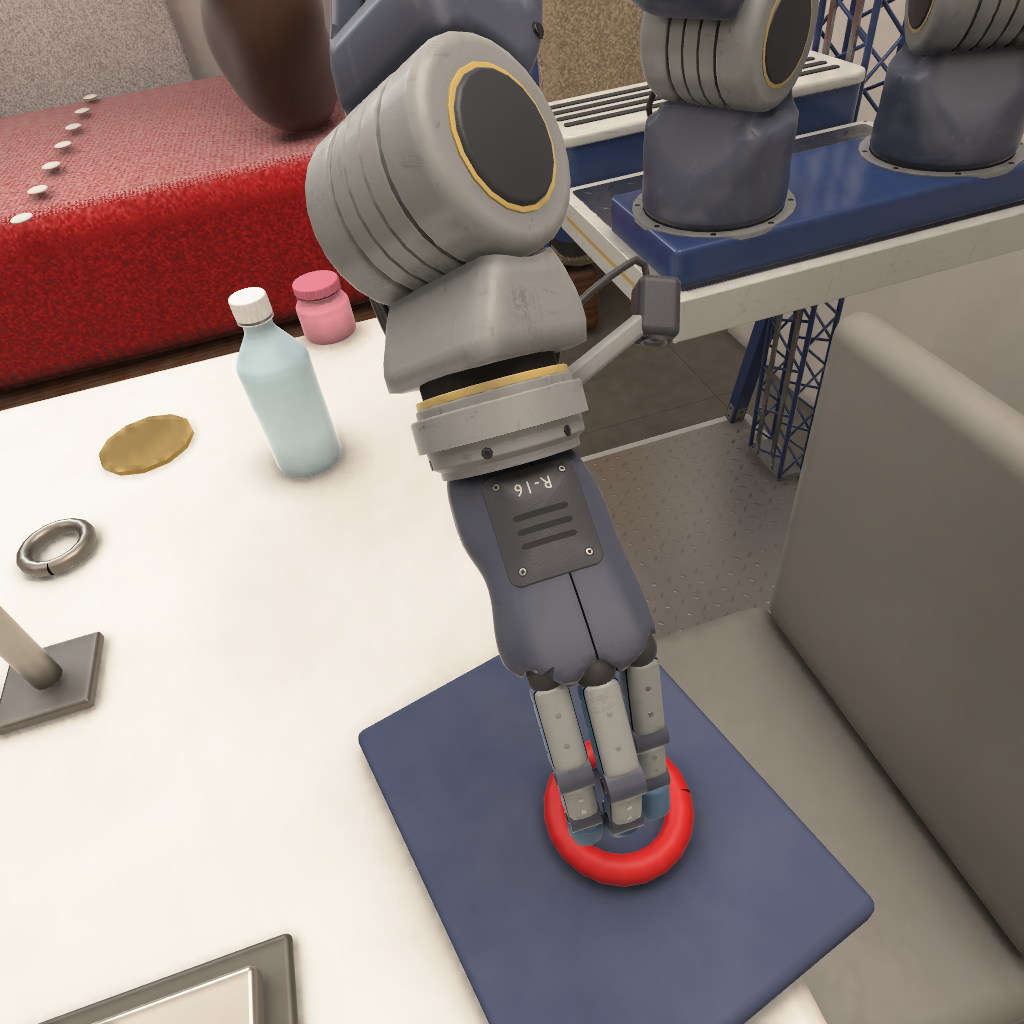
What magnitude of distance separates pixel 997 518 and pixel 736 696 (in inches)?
14.71

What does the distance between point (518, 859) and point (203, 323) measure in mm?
1970

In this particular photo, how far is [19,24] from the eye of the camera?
2563 millimetres

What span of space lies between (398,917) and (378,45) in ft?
1.393

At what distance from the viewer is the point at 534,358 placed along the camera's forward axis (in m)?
0.244

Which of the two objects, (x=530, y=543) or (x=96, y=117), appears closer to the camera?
(x=530, y=543)

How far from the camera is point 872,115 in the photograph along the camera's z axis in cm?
143.3

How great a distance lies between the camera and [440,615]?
0.558 m

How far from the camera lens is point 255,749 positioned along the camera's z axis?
49.1 cm

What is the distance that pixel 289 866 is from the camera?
432mm

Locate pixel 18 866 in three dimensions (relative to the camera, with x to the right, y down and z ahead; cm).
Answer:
(-31.5, 22.6, 45.0)

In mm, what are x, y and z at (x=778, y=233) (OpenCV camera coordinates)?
(256, -267, 677)

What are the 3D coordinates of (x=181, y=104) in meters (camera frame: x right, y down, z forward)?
(-1.127, -1.390, 2.405)

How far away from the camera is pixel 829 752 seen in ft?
2.361

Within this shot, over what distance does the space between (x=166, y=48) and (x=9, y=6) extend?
50.5 cm

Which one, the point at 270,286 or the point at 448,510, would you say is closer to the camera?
the point at 448,510

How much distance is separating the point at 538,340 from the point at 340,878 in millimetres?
352

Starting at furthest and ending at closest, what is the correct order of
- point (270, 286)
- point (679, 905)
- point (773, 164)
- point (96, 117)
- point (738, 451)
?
point (96, 117)
point (270, 286)
point (738, 451)
point (773, 164)
point (679, 905)

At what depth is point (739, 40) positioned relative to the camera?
1.850 feet

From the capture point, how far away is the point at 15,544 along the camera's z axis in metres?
0.675

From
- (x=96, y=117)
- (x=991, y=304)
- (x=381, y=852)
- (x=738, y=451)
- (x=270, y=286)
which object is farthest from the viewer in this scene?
(x=96, y=117)

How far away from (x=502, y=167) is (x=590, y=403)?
1.847 meters

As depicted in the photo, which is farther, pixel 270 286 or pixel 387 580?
pixel 270 286
